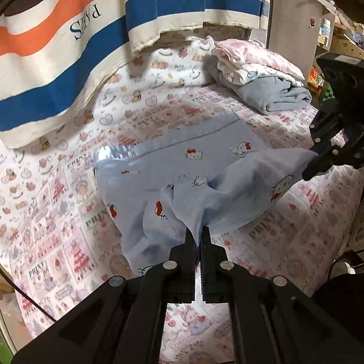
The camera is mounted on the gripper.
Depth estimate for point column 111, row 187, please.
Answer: 24.6 centimeters
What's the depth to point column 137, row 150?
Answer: 31.9 centimeters
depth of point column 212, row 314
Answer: 15.6 centimeters
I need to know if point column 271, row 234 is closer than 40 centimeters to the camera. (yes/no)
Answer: yes
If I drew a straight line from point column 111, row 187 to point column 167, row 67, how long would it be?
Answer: 34.8 centimeters
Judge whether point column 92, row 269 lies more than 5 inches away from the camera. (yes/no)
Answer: yes
